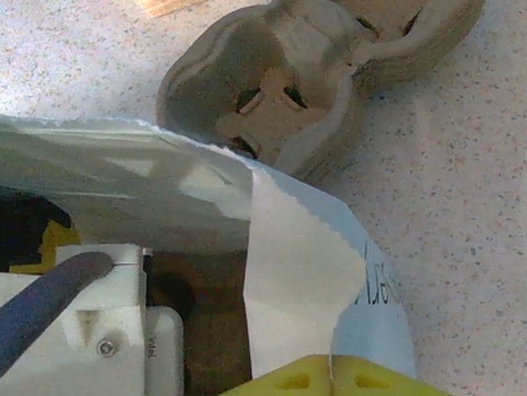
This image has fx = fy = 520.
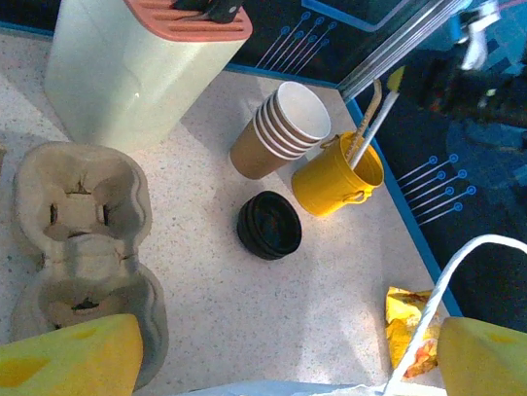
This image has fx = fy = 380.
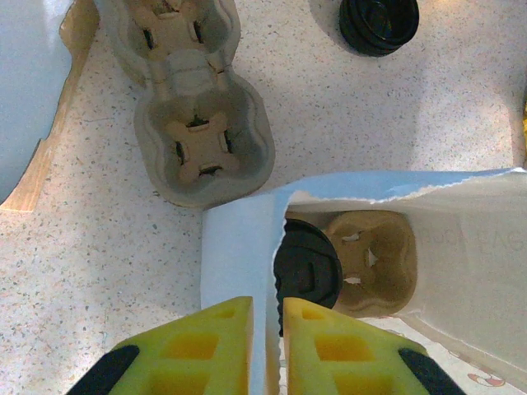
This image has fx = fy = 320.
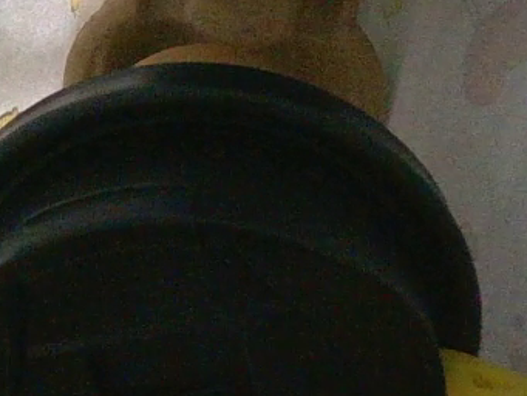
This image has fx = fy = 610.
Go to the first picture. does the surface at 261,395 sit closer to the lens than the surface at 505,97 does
Yes
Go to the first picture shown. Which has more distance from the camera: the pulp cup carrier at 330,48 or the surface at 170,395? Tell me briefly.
Looks like the pulp cup carrier at 330,48.
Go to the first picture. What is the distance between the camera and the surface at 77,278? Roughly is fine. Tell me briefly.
About 0.12 m.
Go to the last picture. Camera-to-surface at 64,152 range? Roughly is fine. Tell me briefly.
Looks like 0.08 m.
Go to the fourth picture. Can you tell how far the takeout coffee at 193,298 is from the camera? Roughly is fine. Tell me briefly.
Depth: 0.07 m.
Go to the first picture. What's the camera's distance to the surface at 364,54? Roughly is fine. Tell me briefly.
0.28 m.
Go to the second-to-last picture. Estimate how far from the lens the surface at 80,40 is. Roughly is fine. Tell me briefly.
0.29 m.
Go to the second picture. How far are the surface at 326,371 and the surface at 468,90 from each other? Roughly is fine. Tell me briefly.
It comes to 0.39 m.
